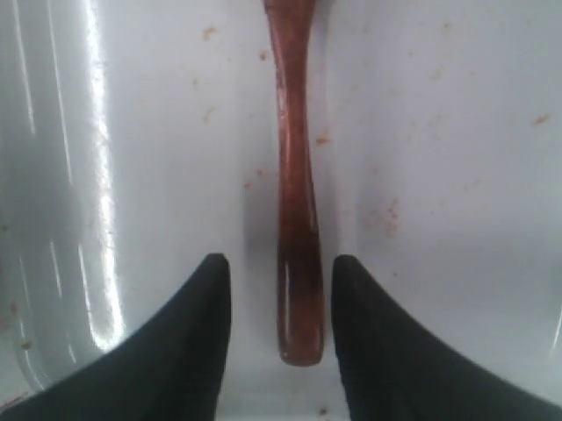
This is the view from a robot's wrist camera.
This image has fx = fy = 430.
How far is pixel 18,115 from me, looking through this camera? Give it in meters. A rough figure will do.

0.13 meters

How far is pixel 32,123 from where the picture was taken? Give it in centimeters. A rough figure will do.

13 centimeters

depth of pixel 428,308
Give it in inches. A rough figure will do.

6 inches

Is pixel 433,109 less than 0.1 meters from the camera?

Nope

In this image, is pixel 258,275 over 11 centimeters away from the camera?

Yep

